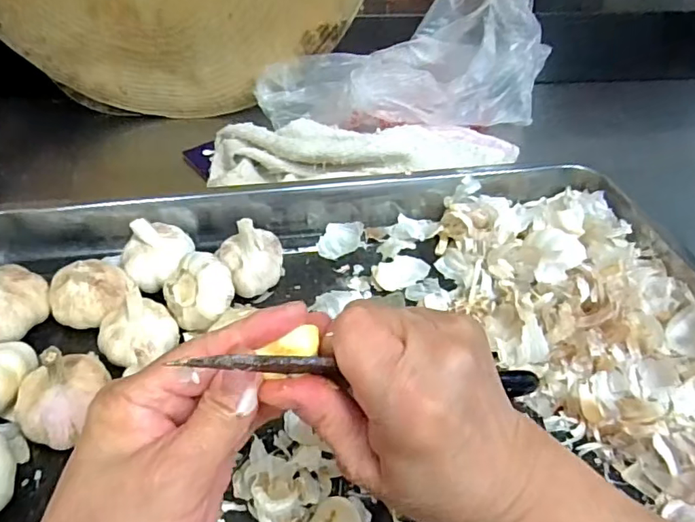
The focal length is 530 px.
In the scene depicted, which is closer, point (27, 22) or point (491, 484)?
point (491, 484)

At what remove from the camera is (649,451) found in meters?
0.349

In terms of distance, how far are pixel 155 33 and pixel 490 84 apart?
0.367m

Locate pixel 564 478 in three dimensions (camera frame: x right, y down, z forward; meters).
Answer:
(0.090, 0.090, 0.223)

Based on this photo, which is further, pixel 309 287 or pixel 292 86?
pixel 292 86

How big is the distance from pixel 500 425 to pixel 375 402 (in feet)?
0.195

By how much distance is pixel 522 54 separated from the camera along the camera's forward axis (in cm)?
55.3

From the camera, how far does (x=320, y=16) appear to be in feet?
1.879

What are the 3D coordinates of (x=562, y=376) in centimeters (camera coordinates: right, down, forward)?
(15.5, 8.3, 38.6)

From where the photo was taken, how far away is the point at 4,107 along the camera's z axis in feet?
2.131

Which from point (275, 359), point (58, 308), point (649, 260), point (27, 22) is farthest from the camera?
point (27, 22)

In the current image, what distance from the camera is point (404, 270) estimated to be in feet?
1.514

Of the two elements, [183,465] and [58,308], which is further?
[58,308]

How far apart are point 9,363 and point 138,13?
0.396m

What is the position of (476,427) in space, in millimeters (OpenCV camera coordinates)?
(49, 64, 205)

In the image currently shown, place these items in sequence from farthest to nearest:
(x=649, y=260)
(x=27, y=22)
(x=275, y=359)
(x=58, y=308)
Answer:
(x=27, y=22) > (x=649, y=260) > (x=58, y=308) > (x=275, y=359)

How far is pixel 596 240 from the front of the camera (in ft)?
1.515

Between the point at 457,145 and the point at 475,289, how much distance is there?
0.576 ft

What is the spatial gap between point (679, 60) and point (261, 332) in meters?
1.743

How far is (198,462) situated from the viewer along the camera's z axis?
186mm

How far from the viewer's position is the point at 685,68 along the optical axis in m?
1.503

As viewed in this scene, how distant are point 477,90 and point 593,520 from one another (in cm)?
43.7

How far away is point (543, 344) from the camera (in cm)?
39.7
